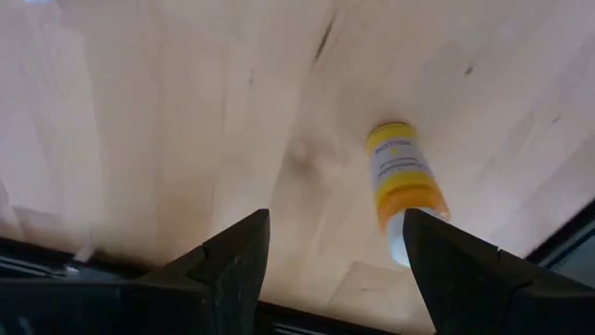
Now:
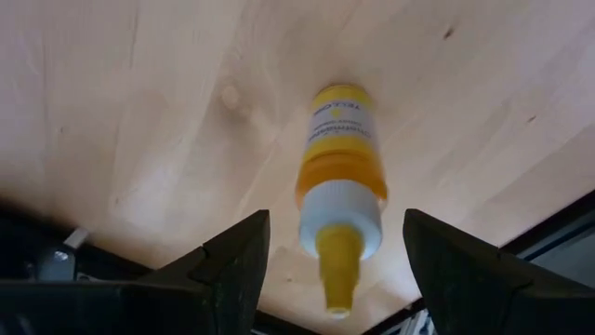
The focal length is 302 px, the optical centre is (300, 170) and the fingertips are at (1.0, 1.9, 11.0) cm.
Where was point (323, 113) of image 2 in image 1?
[382, 152]
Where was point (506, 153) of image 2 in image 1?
[539, 151]
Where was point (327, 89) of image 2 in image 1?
[379, 129]
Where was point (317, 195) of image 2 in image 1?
[398, 223]
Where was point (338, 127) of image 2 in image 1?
[399, 164]
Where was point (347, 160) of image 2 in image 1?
[411, 192]
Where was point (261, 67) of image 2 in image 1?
[321, 124]
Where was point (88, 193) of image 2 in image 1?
[191, 242]
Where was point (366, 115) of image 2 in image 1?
[416, 146]
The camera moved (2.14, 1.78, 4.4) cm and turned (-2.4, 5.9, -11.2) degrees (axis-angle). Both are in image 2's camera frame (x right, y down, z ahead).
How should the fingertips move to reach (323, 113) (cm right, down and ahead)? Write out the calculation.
In image 1: (382, 152)
Lens distortion: small
Corrected for the turn = (382, 152) rotated by (2.4, -5.9, 11.2) degrees = (353, 153)
Disparity in y = 153 - 113 = 40 px
Pixels from centre = 153 - 170 = -17 px
Depth = (focal length * move down - pixels from centre * move ahead) / disparity = (302 * 1.78 - (-17) * 4.4) / 40 = (537.56 - (-74.8)) / 40 = 612.36 / 40 = 15.3 cm
Right of the camera = (x - centre x) * depth / focal length = (323 - 300) * 15.3 / 302 = 1.2 cm
Down from the camera = (y - centre y) * depth / focal length = (113 - 170) * 15.3 / 302 = -2.9 cm
From the fingertips = (right, down, depth) - fingertips = (1.2, -2.9, 15.3) - (1.0, 1.9, 11.0) = (0.2, -4.8, 4.3) cm
Between the fingers? no
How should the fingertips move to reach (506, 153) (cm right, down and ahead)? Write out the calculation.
In image 1: (539, 151)
Lens distortion: small
Corrected for the turn = (539, 151) rotated by (2.4, -5.9, 11.2) degrees = (493, 181)
Disparity in y = 181 - 153 = 28 px
Pixels from centre = 181 - 170 = 11 px
Depth = (focal length * move down - pixels from centre * move ahead) / disparity = (302 * 1.78 - 11 * 4.4) / 28 = (537.56 - 48.4) / 28 = 489.16 / 28 = 17.5 cm
Right of the camera ~ 12.1 cm
Down from the camera ~ -1.0 cm
From the fingertips = (right, down, depth) - fingertips = (12.1, -1.0, 17.5) - (1.0, 1.9, 11.0) = (11.1, -2.9, 6.5) cm
Between the fingers? no
